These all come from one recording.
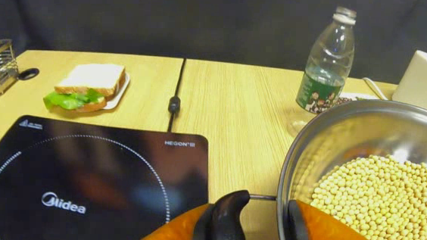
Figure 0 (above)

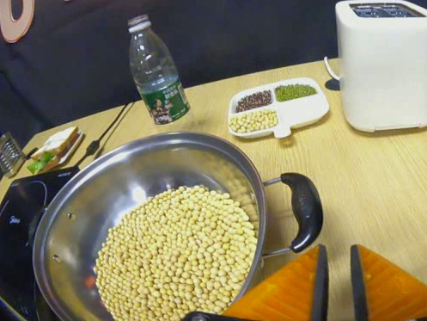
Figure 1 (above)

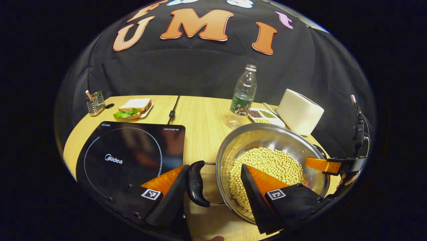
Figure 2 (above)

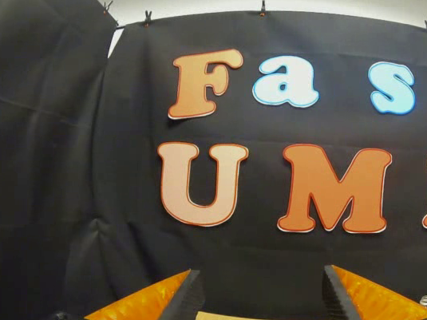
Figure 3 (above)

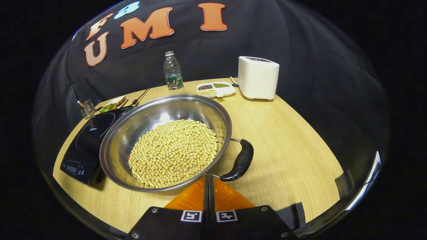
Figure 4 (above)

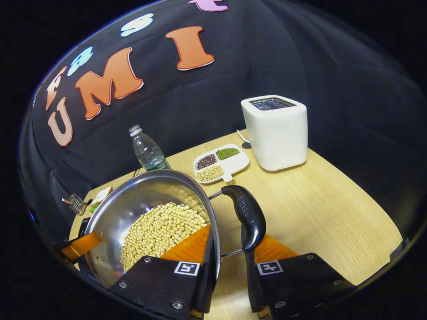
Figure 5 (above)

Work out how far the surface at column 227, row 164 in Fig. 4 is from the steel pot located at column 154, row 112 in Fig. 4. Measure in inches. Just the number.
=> 9.2
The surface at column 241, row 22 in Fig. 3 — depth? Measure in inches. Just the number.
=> 35.8
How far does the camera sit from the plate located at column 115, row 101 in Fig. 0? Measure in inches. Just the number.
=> 14.4
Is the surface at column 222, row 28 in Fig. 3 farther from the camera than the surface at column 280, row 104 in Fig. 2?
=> Yes.
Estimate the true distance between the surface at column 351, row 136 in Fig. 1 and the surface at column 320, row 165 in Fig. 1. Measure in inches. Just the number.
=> 2.7
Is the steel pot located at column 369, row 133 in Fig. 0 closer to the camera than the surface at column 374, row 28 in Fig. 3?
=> Yes.
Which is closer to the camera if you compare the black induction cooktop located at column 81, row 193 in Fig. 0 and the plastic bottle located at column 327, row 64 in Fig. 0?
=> black induction cooktop
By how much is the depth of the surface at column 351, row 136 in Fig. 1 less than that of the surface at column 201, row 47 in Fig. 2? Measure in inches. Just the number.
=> 2.5
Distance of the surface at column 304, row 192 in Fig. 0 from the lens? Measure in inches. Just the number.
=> 7.7
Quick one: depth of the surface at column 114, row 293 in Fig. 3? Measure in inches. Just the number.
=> 29.1
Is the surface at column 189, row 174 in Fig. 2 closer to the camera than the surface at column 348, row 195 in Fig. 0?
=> Yes.
